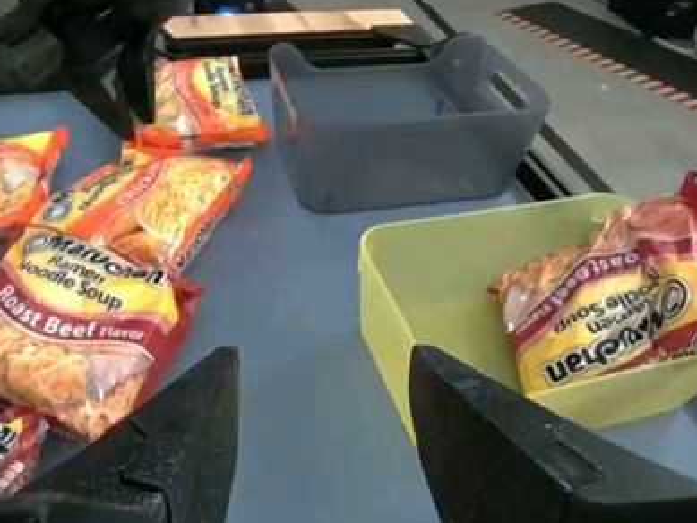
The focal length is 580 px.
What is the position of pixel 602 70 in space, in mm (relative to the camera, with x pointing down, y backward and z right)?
(-864, -2810, 1143)

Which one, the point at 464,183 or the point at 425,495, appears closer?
the point at 425,495

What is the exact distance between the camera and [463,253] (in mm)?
368

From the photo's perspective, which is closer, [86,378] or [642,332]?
[86,378]

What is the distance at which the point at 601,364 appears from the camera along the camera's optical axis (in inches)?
12.00

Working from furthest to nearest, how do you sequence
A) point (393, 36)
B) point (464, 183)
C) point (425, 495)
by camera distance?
point (393, 36) > point (464, 183) > point (425, 495)

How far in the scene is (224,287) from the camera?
1.241 ft

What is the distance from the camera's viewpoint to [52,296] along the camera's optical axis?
29.4 cm

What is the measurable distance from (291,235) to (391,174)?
0.280 ft

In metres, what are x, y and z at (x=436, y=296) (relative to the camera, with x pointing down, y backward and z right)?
(0.022, -0.384, 0.055)

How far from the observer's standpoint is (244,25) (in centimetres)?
71.9

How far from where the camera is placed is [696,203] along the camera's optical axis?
0.330m

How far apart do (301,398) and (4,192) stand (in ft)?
0.805

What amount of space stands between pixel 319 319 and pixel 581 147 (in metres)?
2.128

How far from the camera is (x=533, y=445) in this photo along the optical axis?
0.236 ft

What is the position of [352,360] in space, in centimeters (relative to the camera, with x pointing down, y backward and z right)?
(5.9, -34.7, 0.1)

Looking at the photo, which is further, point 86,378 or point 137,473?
point 86,378

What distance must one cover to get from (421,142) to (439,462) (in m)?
0.348

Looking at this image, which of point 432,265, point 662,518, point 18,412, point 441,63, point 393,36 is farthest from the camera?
point 393,36

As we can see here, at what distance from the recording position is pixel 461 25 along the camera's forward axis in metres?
3.124

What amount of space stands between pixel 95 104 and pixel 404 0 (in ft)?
10.949

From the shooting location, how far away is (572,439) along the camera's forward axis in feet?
0.240

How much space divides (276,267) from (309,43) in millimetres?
356
